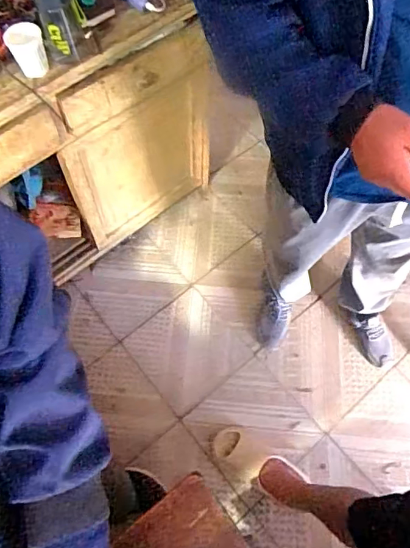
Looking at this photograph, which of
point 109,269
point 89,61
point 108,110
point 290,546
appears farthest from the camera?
point 109,269

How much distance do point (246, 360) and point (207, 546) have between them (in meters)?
0.97

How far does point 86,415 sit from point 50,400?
3.8cm

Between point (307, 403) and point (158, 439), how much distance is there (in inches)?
18.28

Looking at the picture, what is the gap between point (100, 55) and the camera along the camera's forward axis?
3.311 ft

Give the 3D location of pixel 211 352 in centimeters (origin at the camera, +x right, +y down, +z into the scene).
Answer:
(1.9, 25.3, 159.6)

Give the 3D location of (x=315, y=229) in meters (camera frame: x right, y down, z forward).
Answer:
(0.225, -0.092, 0.992)

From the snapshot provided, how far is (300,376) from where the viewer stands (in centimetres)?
155.8

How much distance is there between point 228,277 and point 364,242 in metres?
0.59

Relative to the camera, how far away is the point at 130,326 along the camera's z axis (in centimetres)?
164.0

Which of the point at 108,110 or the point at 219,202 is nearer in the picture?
the point at 108,110

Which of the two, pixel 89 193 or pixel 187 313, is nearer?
pixel 89 193

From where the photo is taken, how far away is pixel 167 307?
167.3 cm

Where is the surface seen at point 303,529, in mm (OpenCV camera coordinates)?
(265, 692, 1371)

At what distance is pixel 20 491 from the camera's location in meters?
0.42

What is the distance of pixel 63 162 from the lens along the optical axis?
121.8 centimetres

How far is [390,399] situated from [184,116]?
3.488 ft

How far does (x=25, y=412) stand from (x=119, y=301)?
4.112 ft

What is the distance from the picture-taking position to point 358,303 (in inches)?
58.09

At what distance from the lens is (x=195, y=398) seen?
153.1 cm

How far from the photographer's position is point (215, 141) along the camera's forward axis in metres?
1.90

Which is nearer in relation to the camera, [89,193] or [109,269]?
[89,193]

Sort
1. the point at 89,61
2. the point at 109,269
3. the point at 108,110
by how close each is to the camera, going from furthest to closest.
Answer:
1. the point at 109,269
2. the point at 108,110
3. the point at 89,61
